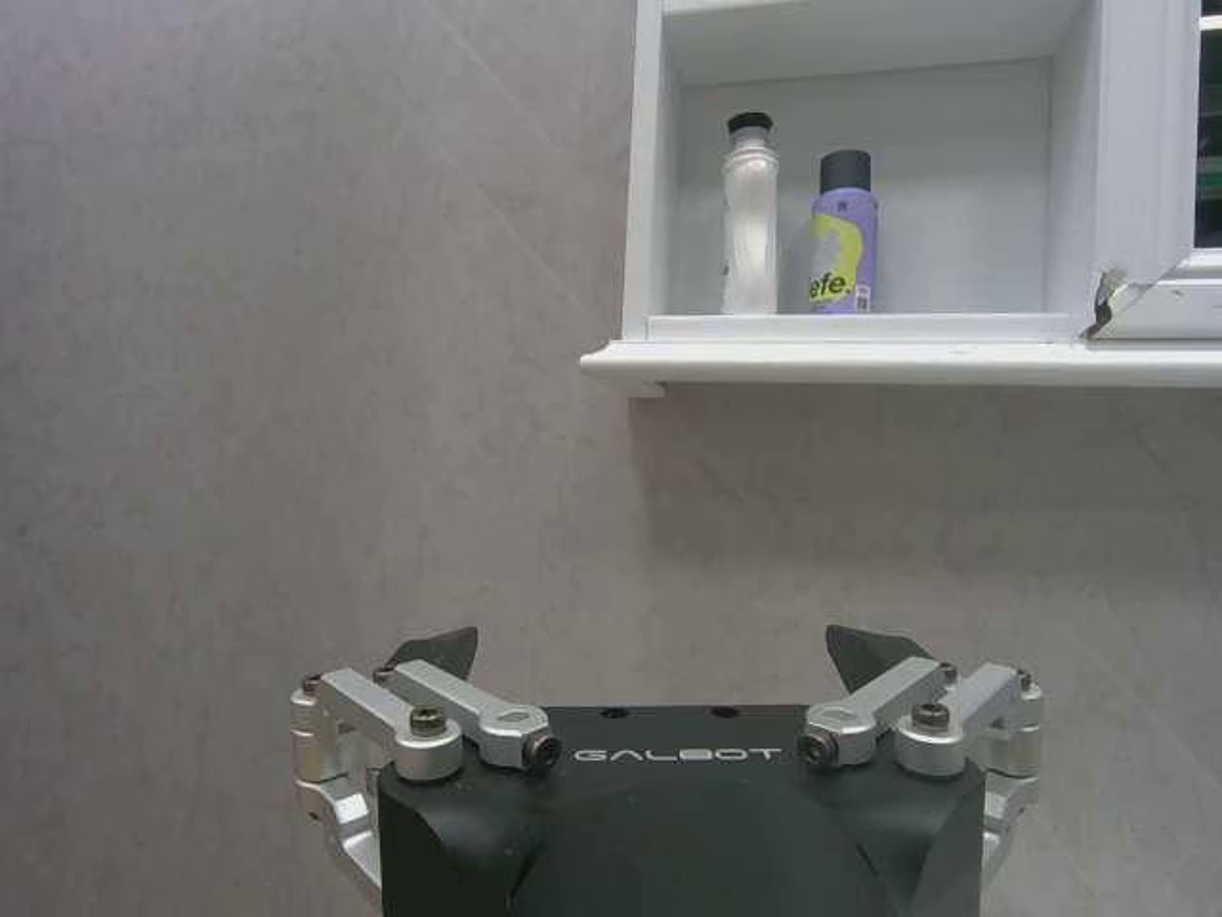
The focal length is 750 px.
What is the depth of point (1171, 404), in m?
0.498
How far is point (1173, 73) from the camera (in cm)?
40.6
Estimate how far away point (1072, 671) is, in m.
0.507
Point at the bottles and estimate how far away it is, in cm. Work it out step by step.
Pixel: (753, 214)
Endpoints: (750, 312), (752, 111)
Size in pixels = √((752 - 750)² + (312 - 111)²) = 201 px
Actual size ≈ 13.9 cm
Distance = focal length · actual size / size in pixels = 750 · 13.9 / 201 = 51.9 cm
